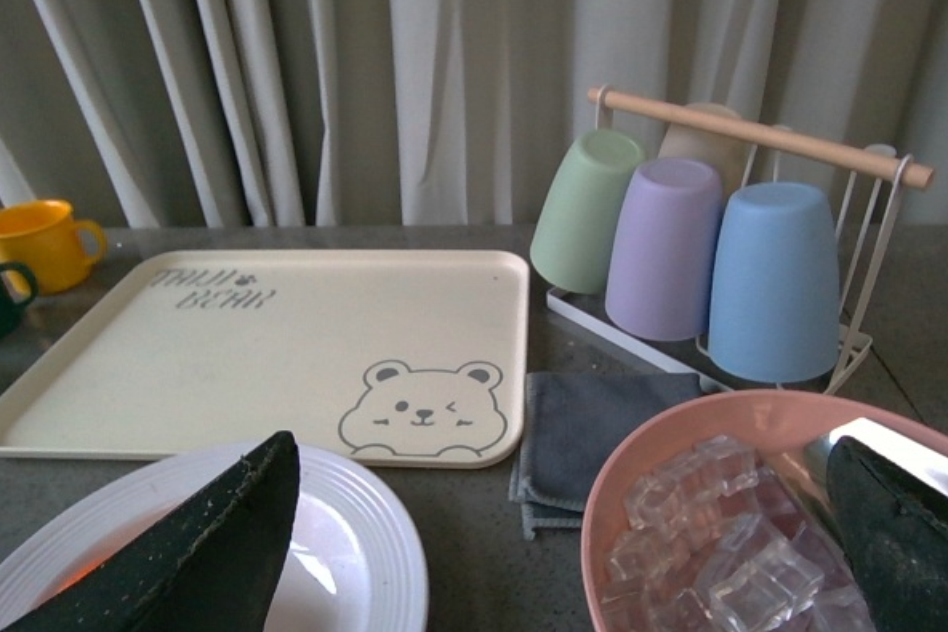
Quick one: fingertip distance to the cup rack at (879,170)? Answer in a sentence.

The gap between the jaw tips and the cup rack at (879,170) is about 13.9 in.

How far is the plate at (345,623) from where the fingertips are? Answer in a sentence.

Measured from the fingertips, the plate at (345,623) is 10.2 in away.

